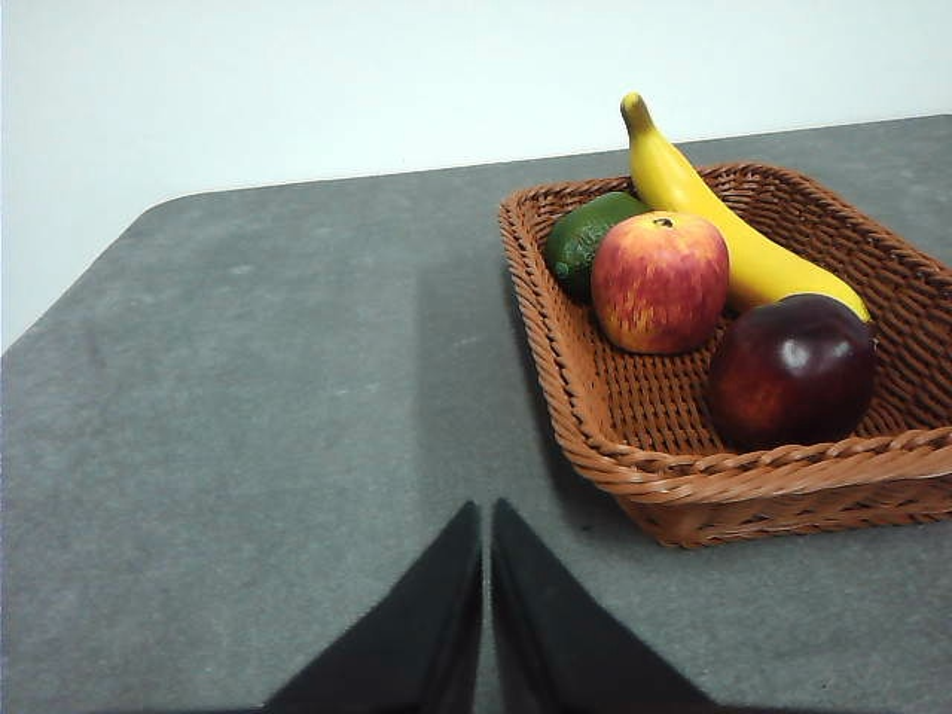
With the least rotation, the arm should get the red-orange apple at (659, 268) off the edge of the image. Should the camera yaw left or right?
left
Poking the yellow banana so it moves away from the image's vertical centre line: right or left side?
left
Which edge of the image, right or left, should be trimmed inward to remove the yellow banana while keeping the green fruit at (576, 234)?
right
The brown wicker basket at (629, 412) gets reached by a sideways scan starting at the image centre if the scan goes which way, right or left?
right
